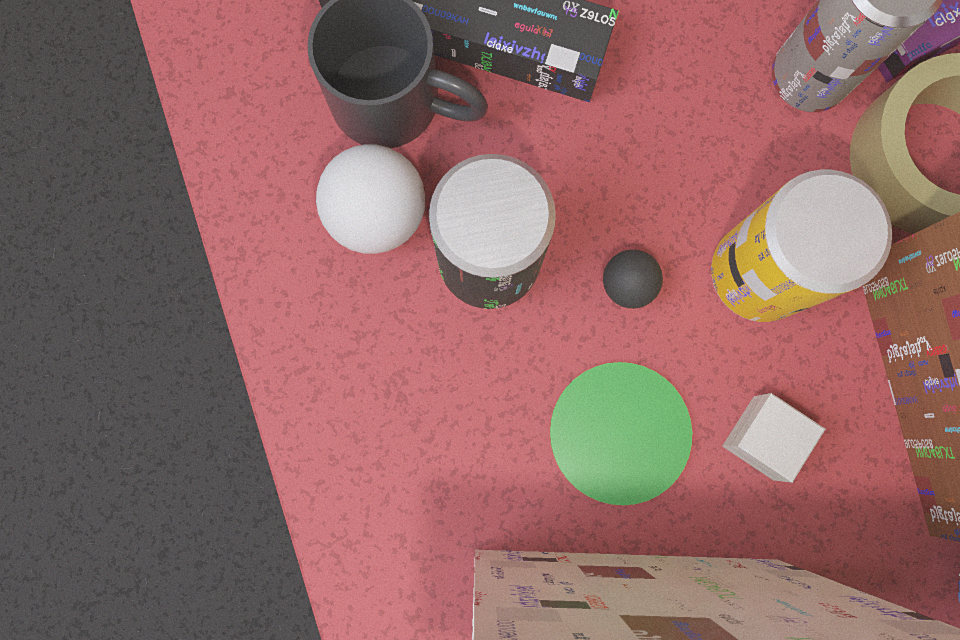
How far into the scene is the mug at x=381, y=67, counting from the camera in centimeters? Somewhere near 61.6 cm.
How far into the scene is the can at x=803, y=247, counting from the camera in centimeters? Somewhere near 48.0 cm.
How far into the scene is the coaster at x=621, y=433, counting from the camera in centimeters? Somewhere near 58.5 cm.
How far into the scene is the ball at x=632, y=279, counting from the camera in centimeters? Somewhere near 56.5 cm.
